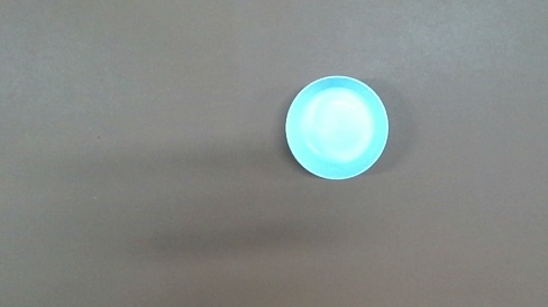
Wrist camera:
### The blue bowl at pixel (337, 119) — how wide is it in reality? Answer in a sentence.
I'd estimate 123 mm.

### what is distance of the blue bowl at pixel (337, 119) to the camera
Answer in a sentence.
Its depth is about 541 mm.

